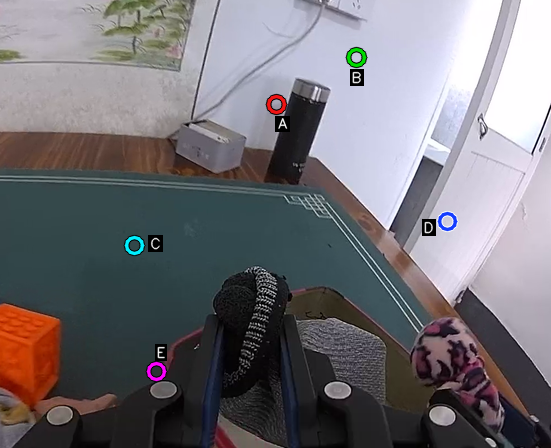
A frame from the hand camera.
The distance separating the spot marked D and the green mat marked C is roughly 97.8 cm.
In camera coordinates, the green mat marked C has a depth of 36.9 cm.
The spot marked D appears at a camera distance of 102.3 cm.
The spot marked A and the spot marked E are 62.3 cm apart.
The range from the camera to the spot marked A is 72.8 cm.
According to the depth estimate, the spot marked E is 24.9 cm from the camera.
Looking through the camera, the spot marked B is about 71.8 cm away.
